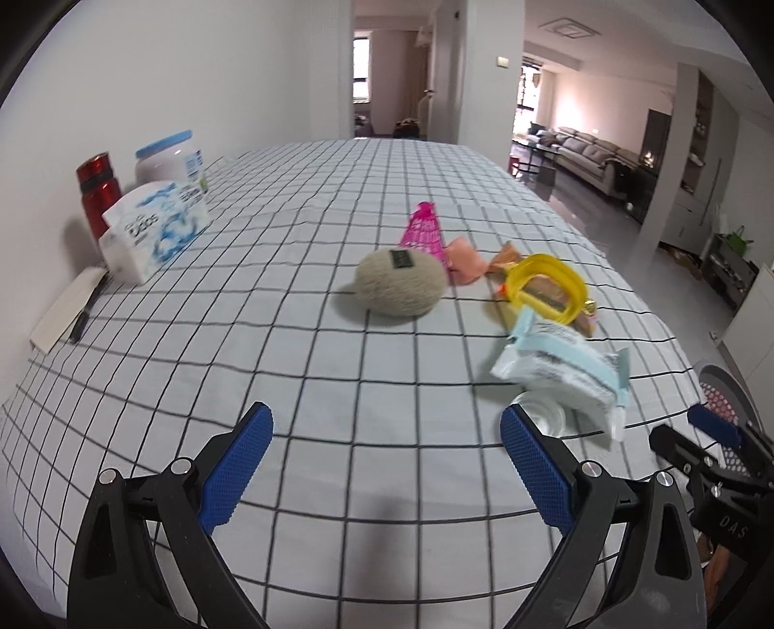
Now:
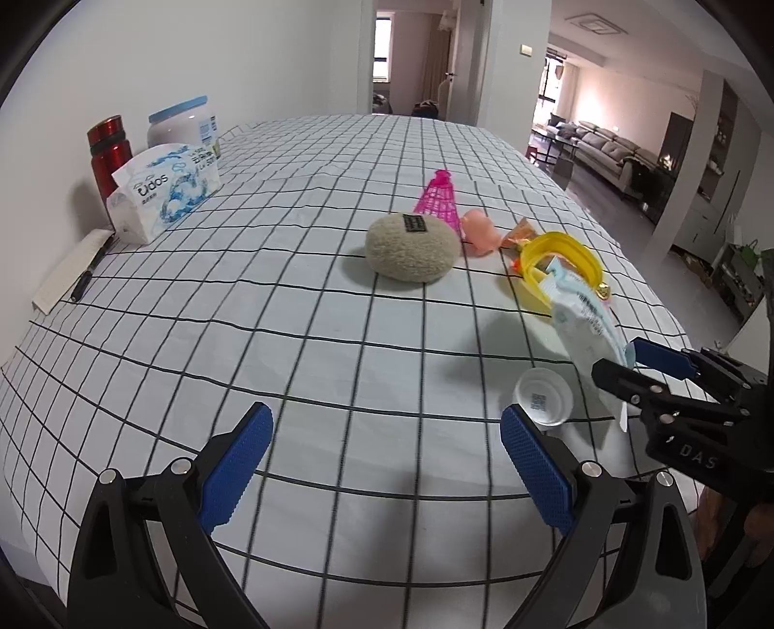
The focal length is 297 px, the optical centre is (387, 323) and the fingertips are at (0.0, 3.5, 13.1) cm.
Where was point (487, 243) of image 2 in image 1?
[474, 270]
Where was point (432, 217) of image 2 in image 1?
[418, 249]
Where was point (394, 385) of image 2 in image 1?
[392, 419]
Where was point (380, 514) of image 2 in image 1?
[386, 539]
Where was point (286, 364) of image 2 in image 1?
[287, 405]
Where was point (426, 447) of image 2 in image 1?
[426, 475]
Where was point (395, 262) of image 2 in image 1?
[385, 299]
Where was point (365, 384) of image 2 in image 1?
[364, 420]
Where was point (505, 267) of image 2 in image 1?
[492, 293]
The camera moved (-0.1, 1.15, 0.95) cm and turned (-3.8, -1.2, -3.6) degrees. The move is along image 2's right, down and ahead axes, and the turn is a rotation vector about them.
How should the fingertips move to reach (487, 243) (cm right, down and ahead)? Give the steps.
Same point in image 1: (474, 270)
Lens distortion: too large to triangulate
Estimated depth ~ 26.2 cm
Right of the camera ~ 9.4 cm
Down from the camera ~ -7.6 cm
Offset = (right, down, depth) - fingertips = (9.4, -7.6, 26.2) - (0.0, 3.5, 13.1) = (9.4, -11.1, 13.1) cm
Between the fingers? no
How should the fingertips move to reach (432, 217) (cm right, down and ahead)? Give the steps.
Same point in image 1: (418, 249)
Lens distortion: too large to triangulate
Estimated depth ~ 23.8 cm
Right of the camera ~ 3.8 cm
Down from the camera ~ -9.0 cm
Offset = (right, down, depth) - fingertips = (3.8, -9.0, 23.8) - (0.0, 3.5, 13.1) = (3.8, -12.5, 10.7) cm
Between the fingers? no
